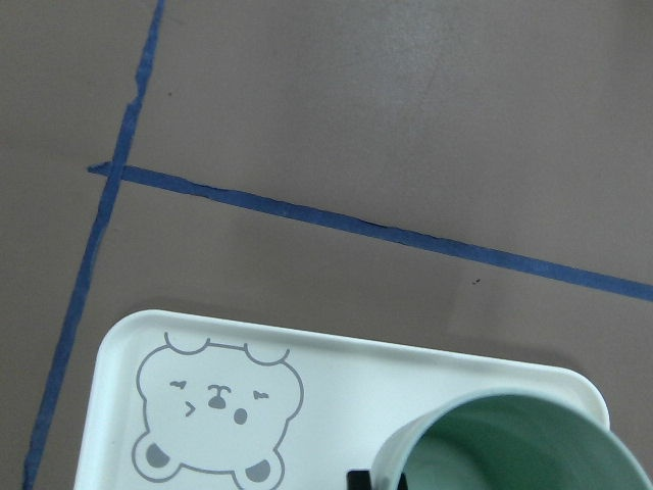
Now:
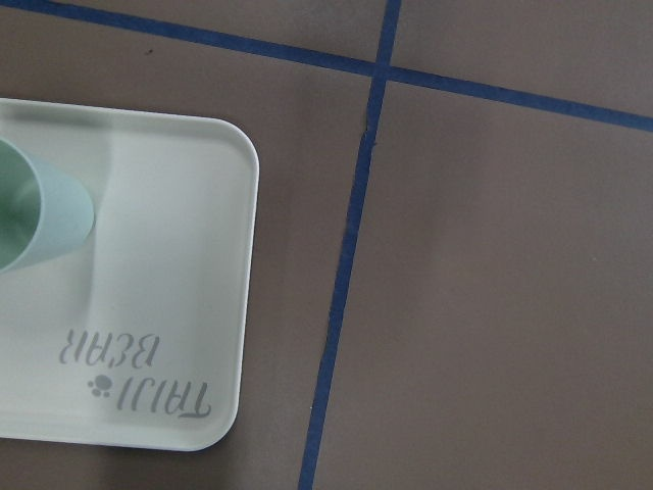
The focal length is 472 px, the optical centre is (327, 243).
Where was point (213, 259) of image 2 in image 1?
out of view
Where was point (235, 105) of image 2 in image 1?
[568, 343]
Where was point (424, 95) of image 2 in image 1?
out of view
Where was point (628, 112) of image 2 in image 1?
out of view
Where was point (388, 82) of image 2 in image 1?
out of view
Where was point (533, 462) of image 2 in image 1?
out of view
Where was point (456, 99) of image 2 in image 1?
out of view
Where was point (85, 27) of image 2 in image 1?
[409, 253]
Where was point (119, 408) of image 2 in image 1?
out of view
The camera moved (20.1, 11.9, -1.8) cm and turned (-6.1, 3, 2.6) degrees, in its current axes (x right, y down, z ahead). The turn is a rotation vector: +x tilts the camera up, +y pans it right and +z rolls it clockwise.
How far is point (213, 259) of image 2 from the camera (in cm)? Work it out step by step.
Same point in image 1: out of view, so can't triangulate
Depth ~ 32.5 cm
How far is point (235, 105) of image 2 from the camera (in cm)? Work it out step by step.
Same point in image 1: (568, 343)
Lens distortion: small
Corrected for the turn = (568, 343) rotated by (6.1, -3, -2.6) degrees = (537, 280)
Parallax in x = 537 - 235 = 302 px
Pixels from centre = 537 - 327 = 210 px
Depth = (focal length * move right - pixels from centre * move ahead) / parallax = (472 * 20.1 - 210 * (-1.8)) / 302 = (9487.2 - (-378)) / 302 = 9865.2 / 302 = 32.7 cm
